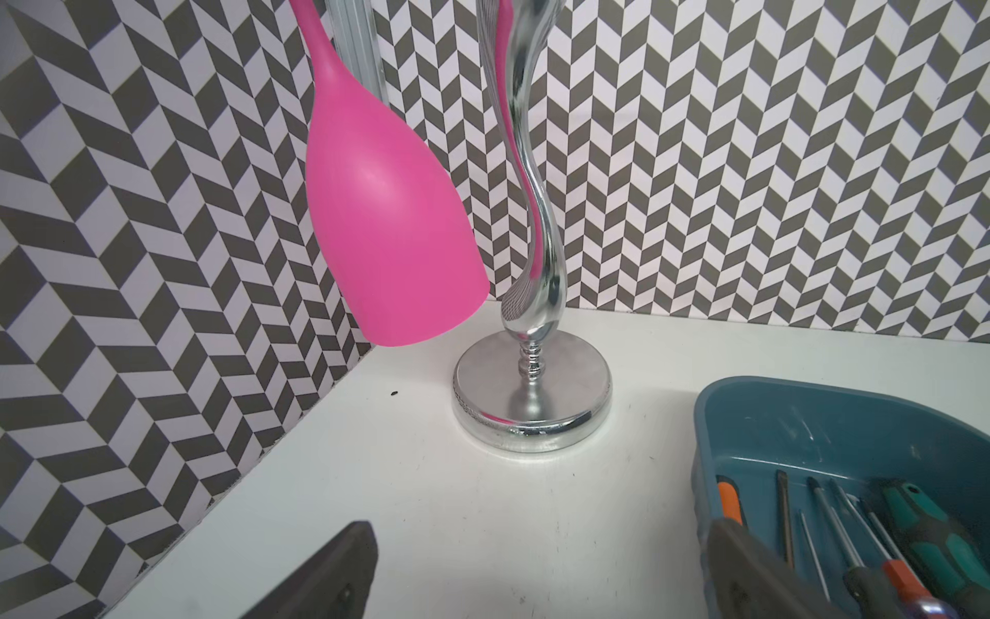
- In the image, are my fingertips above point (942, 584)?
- Yes.
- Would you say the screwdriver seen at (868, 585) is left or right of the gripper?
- Going by the photo, right.
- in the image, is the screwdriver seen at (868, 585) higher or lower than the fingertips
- The screwdriver seen at (868, 585) is lower in the image.
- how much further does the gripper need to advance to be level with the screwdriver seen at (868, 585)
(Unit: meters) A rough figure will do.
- Close to 0.04 meters.
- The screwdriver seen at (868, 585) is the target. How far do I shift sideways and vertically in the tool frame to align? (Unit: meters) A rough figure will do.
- Move 0.18 meters right and 0.11 meters down.
